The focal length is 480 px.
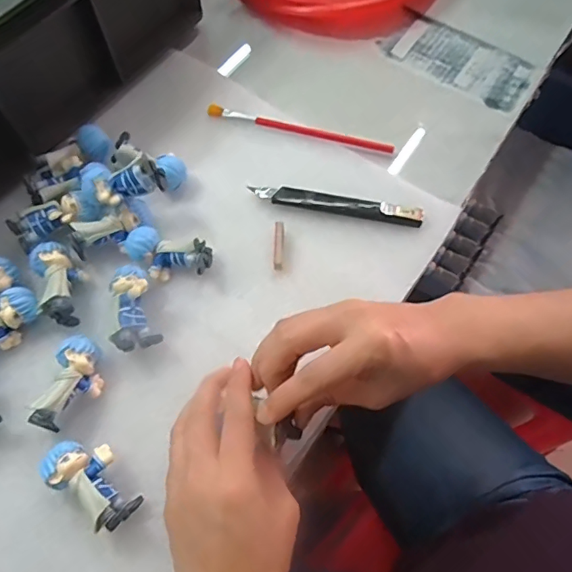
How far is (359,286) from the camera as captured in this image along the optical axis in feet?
1.219

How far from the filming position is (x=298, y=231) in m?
0.387

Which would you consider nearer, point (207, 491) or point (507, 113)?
point (207, 491)

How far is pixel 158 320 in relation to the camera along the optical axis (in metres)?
0.355

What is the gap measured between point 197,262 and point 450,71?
322 mm

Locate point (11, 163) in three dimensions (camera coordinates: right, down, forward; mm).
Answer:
(-215, -96, 379)

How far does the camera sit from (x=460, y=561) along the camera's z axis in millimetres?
410

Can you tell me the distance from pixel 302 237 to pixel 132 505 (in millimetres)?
222

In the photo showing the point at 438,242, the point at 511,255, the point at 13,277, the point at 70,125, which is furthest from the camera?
the point at 511,255

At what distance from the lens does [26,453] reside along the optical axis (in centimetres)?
31.5

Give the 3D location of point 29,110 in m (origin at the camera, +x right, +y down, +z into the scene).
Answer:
(-0.245, -0.168, 0.463)

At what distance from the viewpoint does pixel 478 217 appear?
663mm

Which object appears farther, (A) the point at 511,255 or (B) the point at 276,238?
(A) the point at 511,255

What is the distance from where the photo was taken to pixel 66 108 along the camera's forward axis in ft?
1.570

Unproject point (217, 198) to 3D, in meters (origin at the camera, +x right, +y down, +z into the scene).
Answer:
(-0.056, -0.073, 0.400)

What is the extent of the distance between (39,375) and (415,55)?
0.447 metres

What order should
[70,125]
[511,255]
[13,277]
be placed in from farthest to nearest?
[511,255] → [70,125] → [13,277]

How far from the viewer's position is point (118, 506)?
0.292 m

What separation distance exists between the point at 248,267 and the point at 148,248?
0.077m

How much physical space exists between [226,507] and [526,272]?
0.553 meters

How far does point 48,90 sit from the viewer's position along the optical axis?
1.506 feet

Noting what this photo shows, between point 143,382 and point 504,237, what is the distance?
1.790ft

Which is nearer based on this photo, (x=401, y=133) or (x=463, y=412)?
(x=401, y=133)
